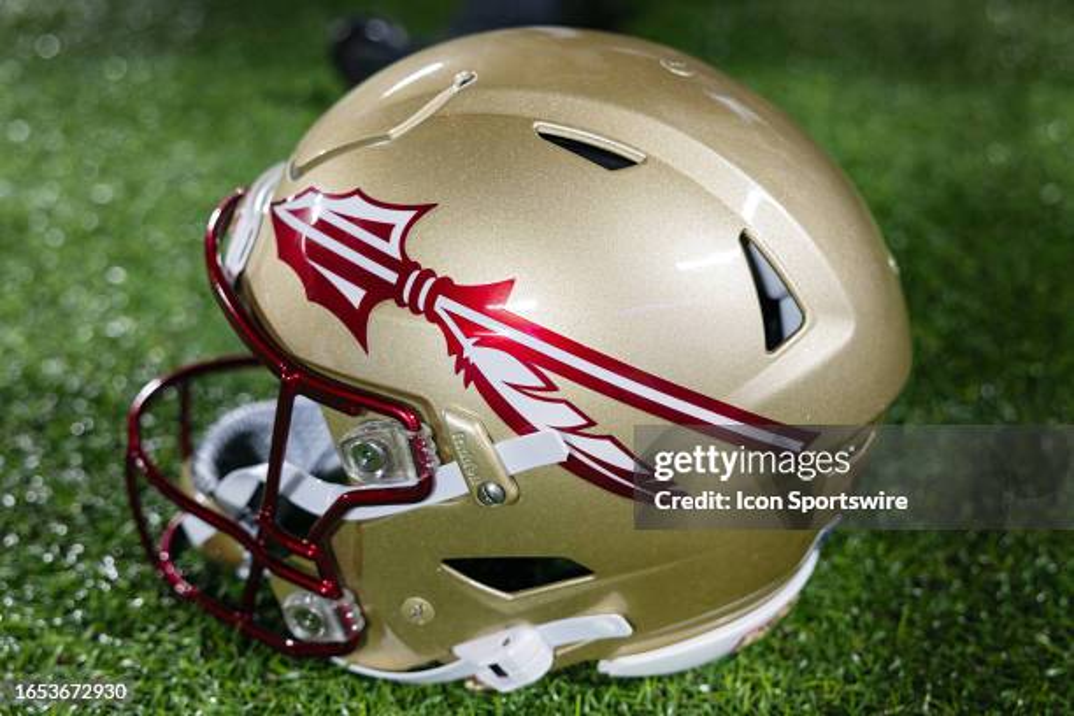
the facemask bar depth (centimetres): 76.5
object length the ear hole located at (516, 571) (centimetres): 6.7
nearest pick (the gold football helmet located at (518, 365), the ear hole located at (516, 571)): gold football helmet
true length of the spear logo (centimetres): 22.3
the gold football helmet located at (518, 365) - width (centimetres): 26.7
